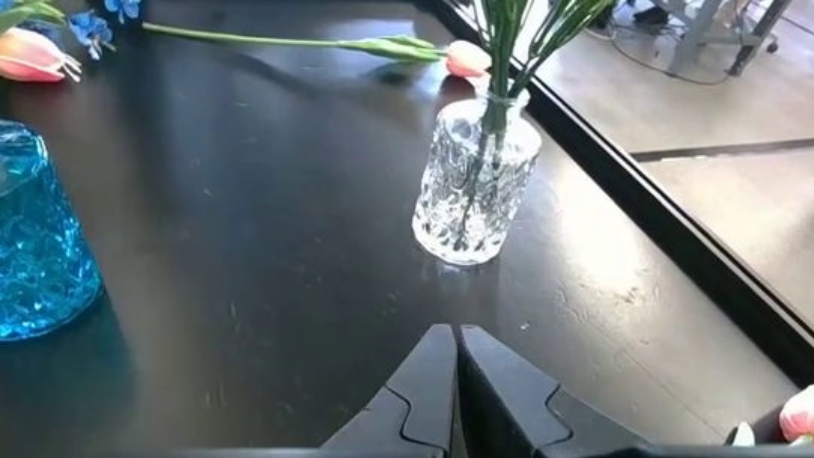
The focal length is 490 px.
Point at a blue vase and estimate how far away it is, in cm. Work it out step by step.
Pixel: (18, 265)
Edges: (20, 124), (20, 338)
Size in pixels = 338 - 124 = 214 px
Actual size ~ 9.8 cm
Depth = focal length * actual size / size in pixels = 490 * 9.8 / 214 = 22.4 cm
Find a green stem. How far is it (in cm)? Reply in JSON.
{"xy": [218, 36], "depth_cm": 46.1}
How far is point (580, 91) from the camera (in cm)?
248.1
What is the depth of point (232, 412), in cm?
22.5
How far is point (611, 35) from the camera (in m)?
3.106
